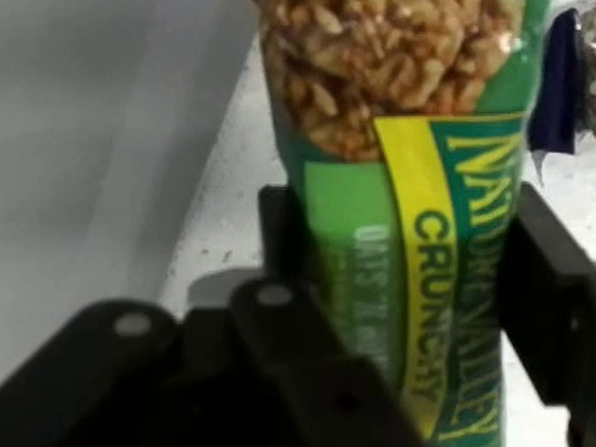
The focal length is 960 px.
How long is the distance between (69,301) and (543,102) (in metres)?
0.14

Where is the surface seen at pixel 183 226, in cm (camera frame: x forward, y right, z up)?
(24.8, -3.0, 0.0)

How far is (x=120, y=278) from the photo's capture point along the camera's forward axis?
0.26 metres

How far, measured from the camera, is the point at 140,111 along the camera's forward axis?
0.760 ft

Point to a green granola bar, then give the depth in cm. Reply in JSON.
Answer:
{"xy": [406, 127], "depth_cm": 14.1}

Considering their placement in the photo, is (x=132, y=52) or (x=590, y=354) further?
(x=132, y=52)

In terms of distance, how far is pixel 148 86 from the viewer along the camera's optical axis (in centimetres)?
22.8

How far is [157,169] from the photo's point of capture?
0.24 m

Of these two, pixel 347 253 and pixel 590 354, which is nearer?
pixel 590 354

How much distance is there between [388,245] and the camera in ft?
0.47

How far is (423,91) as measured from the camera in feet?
0.46

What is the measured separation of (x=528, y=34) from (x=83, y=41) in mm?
116

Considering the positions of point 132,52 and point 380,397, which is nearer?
point 380,397

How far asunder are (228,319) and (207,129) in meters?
0.11

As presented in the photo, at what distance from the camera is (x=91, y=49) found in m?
0.22

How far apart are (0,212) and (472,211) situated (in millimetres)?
147

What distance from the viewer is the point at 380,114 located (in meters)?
0.14

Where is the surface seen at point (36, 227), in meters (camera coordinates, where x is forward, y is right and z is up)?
(0.254, -0.070, -0.001)
